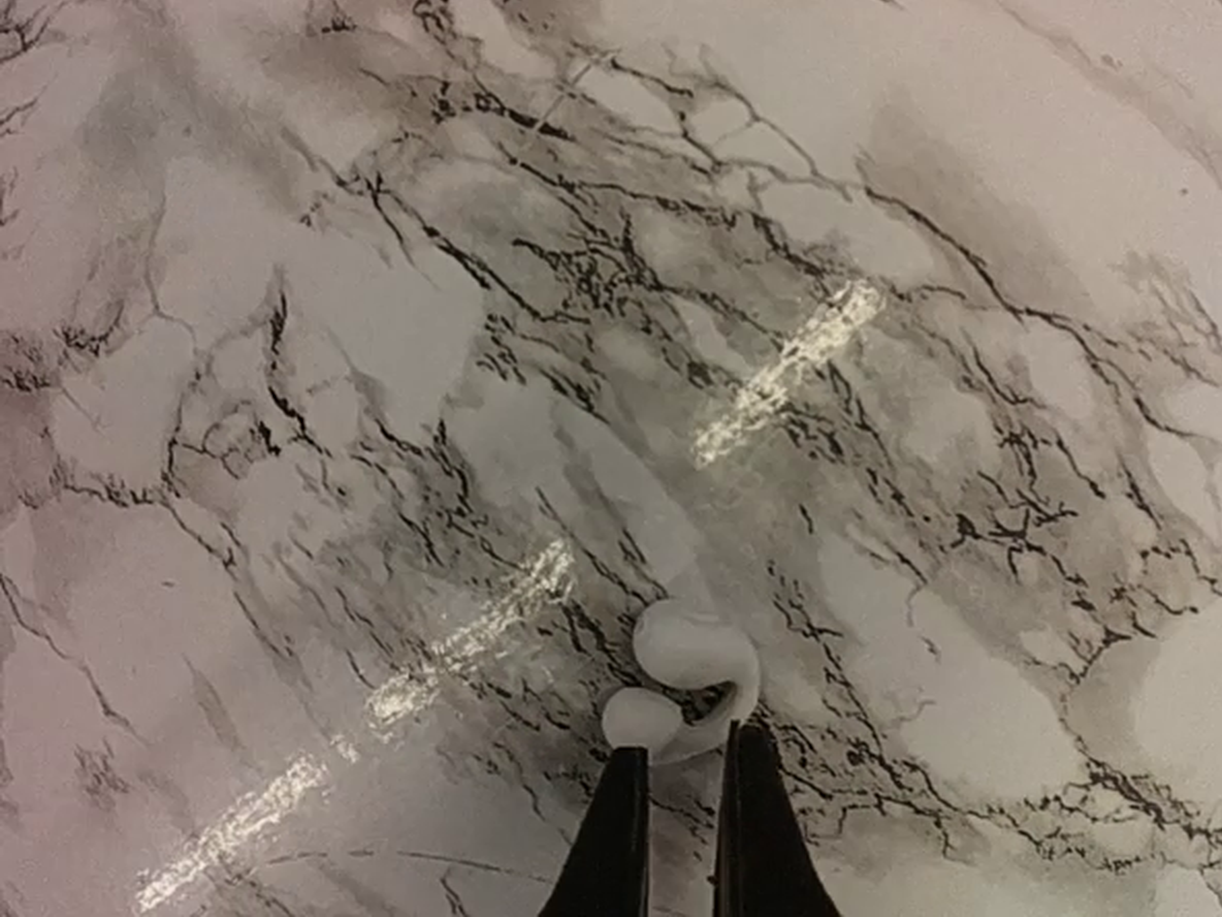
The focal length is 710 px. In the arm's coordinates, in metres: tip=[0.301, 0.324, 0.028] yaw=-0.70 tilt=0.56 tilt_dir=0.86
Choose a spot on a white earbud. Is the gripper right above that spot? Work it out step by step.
White earbud: at (686, 647)
Where the gripper would land: (649, 736)
Offset right in the image ~ 0.006 m
Offset up in the image ~ 0.015 m
Image right, in the arm's axes = (cos(yaw), sin(yaw)) = (cos(-0.70), sin(-0.70)) = (0.765, -0.644)
Image up, in the arm's axes = (-sin(yaw), cos(yaw)) = (0.644, 0.765)
Move = offset right * image right + offset up * image up = 0.006 * (0.765, -0.644) + 0.015 * (0.644, 0.765) = (0.014, 0.008) m
Goal = tip + move = (0.301, 0.324) + (0.014, 0.008) = (0.315, 0.332) m
Length of the move = sqrt(0.014**2 + 0.008**2) = 0.016 m
Lined up (within 0.02 m)? 0.016 < 0.02, so yes
